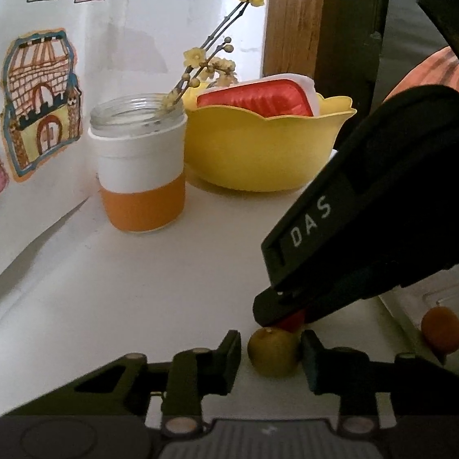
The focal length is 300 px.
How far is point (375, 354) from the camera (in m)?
0.174
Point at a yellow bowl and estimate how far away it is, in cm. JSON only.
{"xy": [237, 148], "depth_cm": 24.6}
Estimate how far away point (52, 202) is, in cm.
18.4
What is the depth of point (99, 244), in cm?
22.5
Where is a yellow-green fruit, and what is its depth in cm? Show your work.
Pixel: (272, 348)
Endpoints: (273, 327), (273, 376)
Apparent size = 376 - 327 = 49 px
Physical size ~ 2.5 cm
Distance from the camera = focal length * physical size / apparent size = 300 * 2.5 / 49 = 15.3 cm
